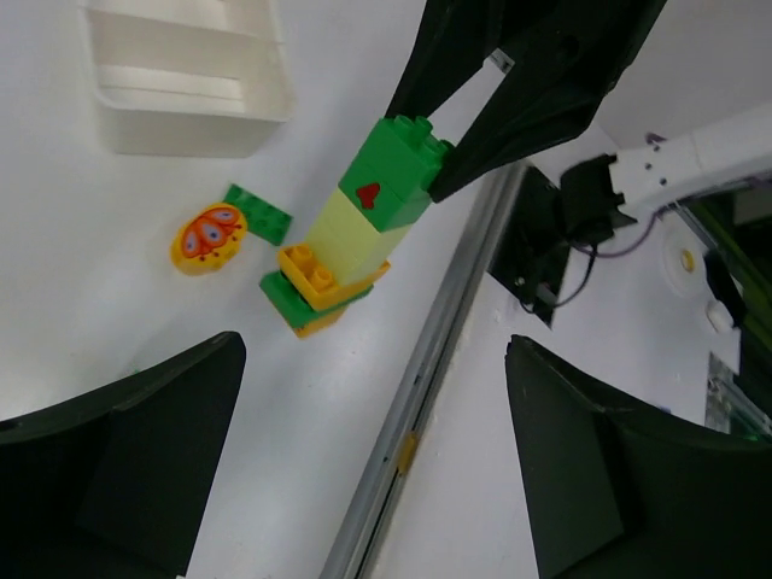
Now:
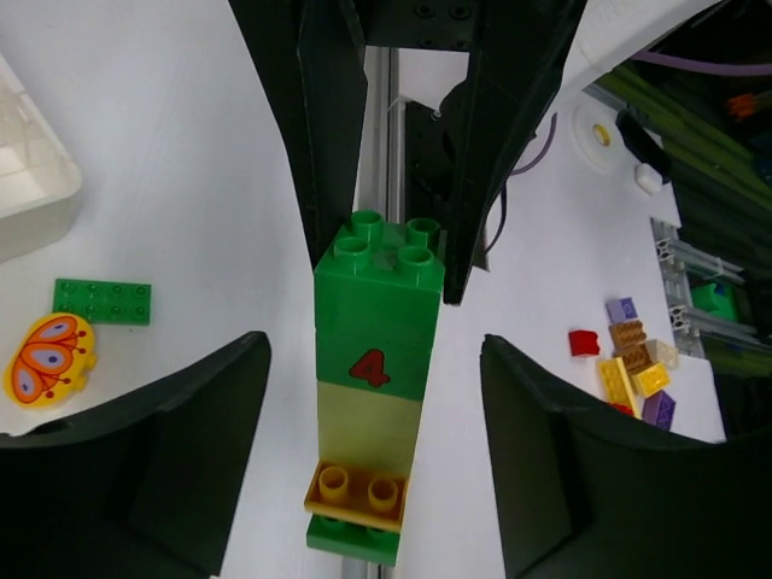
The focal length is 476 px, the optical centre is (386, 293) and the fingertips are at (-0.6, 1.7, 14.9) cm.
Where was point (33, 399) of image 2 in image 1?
[190, 257]
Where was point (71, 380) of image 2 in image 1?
[219, 256]
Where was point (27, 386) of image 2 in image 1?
[190, 245]
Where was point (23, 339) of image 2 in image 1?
[201, 211]
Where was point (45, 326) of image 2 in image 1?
[218, 209]
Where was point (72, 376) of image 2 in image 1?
[221, 254]
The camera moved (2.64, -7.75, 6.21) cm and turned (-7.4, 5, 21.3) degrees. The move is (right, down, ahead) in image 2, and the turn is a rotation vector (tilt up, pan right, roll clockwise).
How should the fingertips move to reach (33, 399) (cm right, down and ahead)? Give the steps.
Match in image 1: (190, 257)
Lens distortion: small
Without the rotation = (190, 257) rotated by (7.4, -5, -21.3) degrees = (127, 279)
Disparity in y = 279 - 399 = -120 px
Pixels from centre = 279 - 293 = -14 px
Depth = (focal length · move down - pixels from centre · move ahead) / disparity = (476 · (-7.75) - (-14) · 6.21) / (-120) = (-3689 - (-86.94)) / (-120) = -3602.06 / (-120) = 30.0 cm
Right of the camera ≈ -22.6 cm
Down from the camera ≈ 6.8 cm
Offset = (right, down, depth) - fingertips = (-22.6, 6.8, 30.0) - (-0.6, 1.7, 14.9) = (-22.0, 5.1, 15.1) cm
Between the fingers? no
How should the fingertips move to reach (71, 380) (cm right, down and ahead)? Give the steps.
Match in image 1: (219, 256)
Lens distortion: small
Without the rotation = (219, 256) rotated by (7.4, -5, -21.3) degrees = (156, 267)
Disparity in y = 267 - 380 = -113 px
Pixels from centre = 267 - 293 = -26 px
Depth = (focal length · move down - pixels from centre · move ahead) / disparity = (476 · (-7.75) - (-26) · 6.21) / (-113) = (-3689 - (-161.46)) / (-113) = -3527.54 / (-113) = 31.2 cm
Right of the camera ≈ -20.9 cm
Down from the camera ≈ 5.8 cm
Offset = (right, down, depth) - fingertips = (-20.9, 5.8, 31.2) - (-0.6, 1.7, 14.9) = (-20.3, 4.1, 16.3) cm
Between the fingers? no
